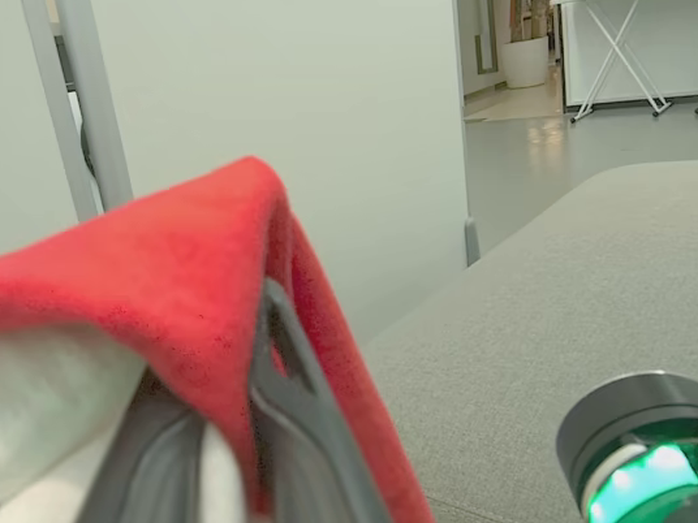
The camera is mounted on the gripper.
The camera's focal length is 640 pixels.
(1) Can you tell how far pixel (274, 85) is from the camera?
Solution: Approx. 908 mm.
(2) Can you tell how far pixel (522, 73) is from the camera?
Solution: Approx. 4791 mm.
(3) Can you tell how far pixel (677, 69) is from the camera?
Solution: Approx. 3403 mm.
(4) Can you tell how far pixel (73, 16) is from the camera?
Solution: Approx. 629 mm.
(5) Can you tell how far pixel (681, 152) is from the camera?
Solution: Approx. 2853 mm.
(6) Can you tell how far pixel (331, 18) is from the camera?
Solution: Approx. 1015 mm.
